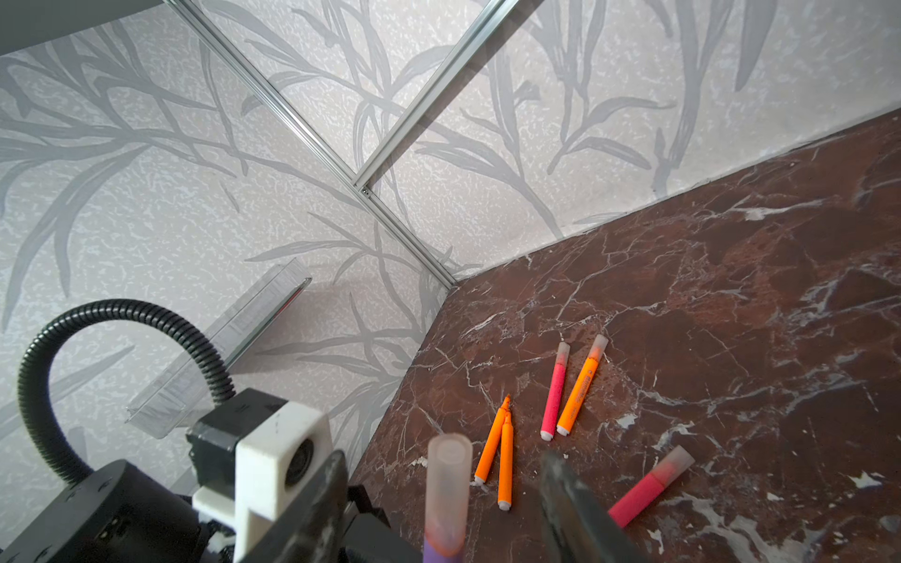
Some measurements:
**Question:** Camera's-eye view: which sideways move, right or left, would risk hitting the pale pinkish translucent cap seen at (564, 346)? Return JSON.
**Answer:** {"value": "right"}

**Question:** Relative to the pale pinkish translucent cap seen at (564, 346), does the pen cap seen at (439, 482) belong to the foreground or the background of the shot? Return JSON.
**Answer:** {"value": "the foreground"}

